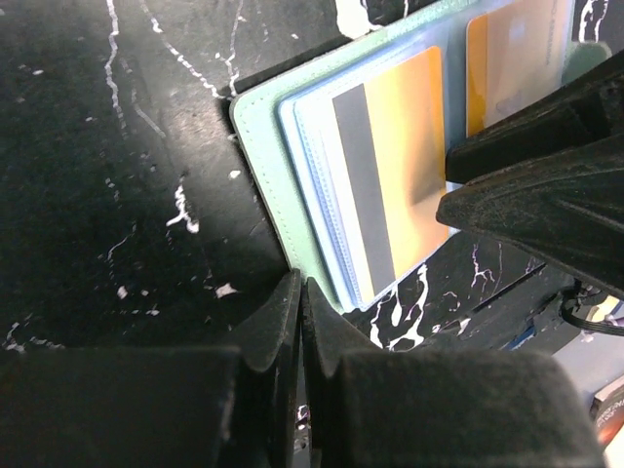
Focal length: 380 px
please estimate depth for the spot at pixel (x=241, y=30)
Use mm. About 104 mm
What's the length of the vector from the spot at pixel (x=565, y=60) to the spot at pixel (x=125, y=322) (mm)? About 207 mm
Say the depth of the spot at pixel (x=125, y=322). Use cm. About 12.2 cm
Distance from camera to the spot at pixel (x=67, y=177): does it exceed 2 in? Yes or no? Yes
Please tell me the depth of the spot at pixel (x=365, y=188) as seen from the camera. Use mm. About 139 mm
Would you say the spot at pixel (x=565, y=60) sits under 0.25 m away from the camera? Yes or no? Yes
